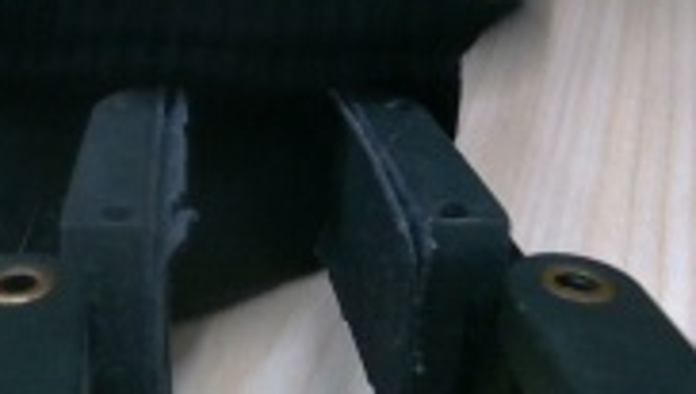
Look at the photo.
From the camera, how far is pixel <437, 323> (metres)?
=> 0.077
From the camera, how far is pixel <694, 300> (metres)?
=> 0.163
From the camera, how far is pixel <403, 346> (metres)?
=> 0.079
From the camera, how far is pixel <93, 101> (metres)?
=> 0.104
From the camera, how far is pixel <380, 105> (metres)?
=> 0.098
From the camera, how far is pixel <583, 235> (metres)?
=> 0.161
